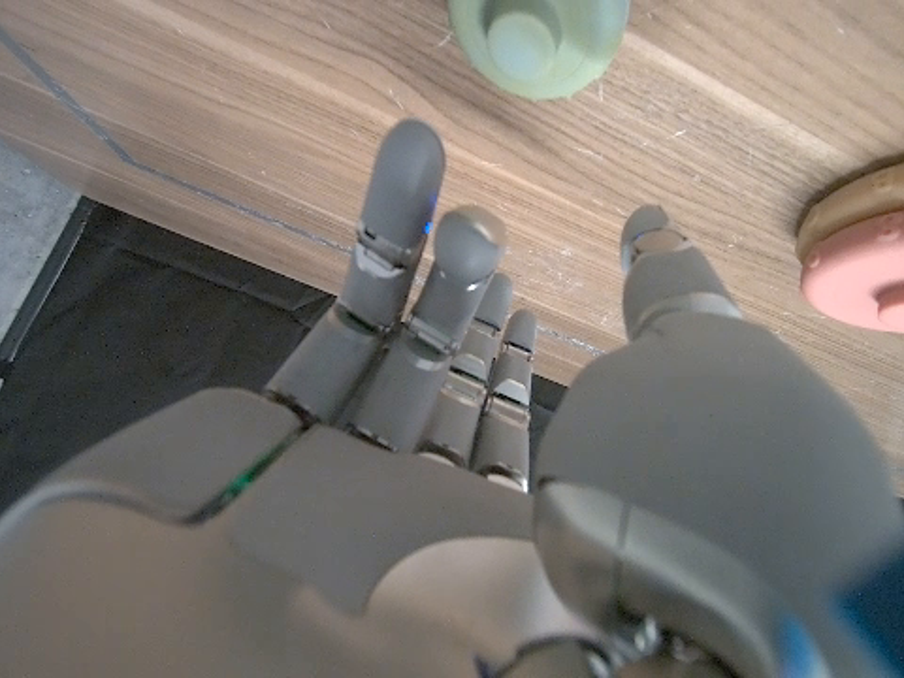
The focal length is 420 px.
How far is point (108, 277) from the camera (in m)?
0.67
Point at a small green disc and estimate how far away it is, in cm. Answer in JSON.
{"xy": [537, 40], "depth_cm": 14.1}
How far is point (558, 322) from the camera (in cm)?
47.6
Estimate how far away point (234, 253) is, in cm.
66.5
